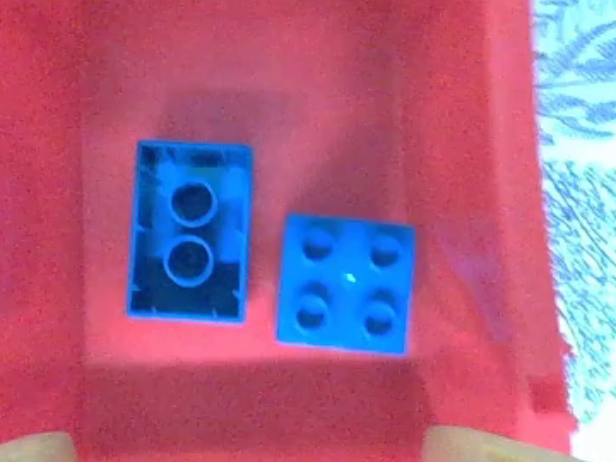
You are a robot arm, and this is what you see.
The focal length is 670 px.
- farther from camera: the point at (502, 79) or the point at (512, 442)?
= point at (502, 79)
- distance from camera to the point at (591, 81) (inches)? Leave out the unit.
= 8.4
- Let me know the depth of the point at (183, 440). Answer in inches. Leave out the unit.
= 7.7
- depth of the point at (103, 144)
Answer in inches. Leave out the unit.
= 7.8
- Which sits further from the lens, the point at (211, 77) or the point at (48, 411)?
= point at (211, 77)
